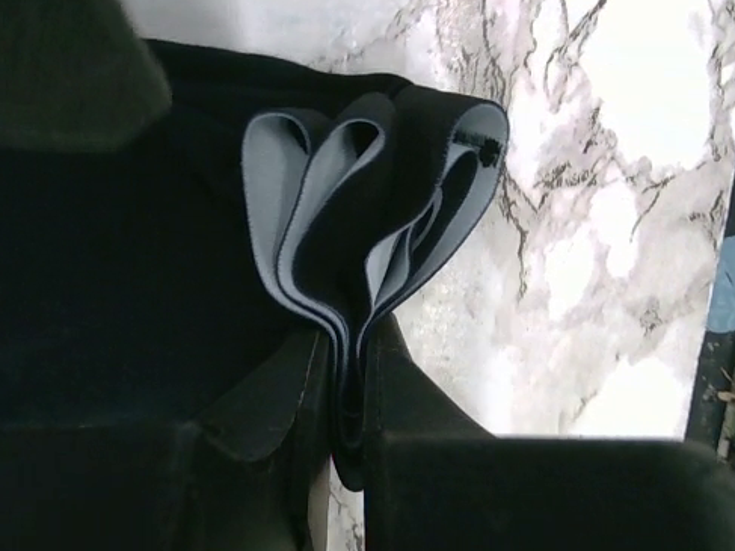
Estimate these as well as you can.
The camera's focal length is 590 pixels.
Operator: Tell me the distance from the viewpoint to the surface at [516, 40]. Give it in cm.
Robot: 15.0 cm.
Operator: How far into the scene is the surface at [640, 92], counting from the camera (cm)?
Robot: 15.7 cm.
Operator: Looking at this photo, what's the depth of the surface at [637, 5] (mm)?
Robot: 152 mm.
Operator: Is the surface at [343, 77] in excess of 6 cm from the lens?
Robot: Yes.
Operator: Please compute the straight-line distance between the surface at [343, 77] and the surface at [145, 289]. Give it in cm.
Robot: 7.0 cm.
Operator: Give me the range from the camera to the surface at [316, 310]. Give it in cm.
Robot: 11.6 cm.
